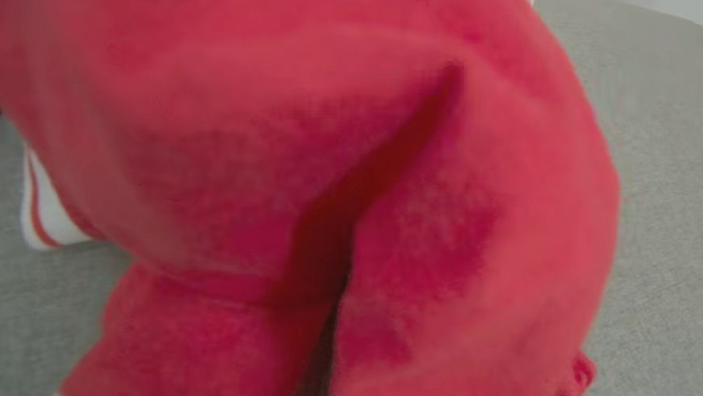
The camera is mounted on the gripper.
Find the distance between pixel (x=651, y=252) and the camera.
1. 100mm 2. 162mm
2
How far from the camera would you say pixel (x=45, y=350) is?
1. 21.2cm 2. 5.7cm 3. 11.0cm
3
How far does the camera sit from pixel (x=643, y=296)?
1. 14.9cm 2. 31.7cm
1
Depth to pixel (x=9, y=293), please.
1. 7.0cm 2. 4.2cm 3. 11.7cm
3
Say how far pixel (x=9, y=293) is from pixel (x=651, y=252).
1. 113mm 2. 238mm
2
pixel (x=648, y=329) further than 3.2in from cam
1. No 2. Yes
2
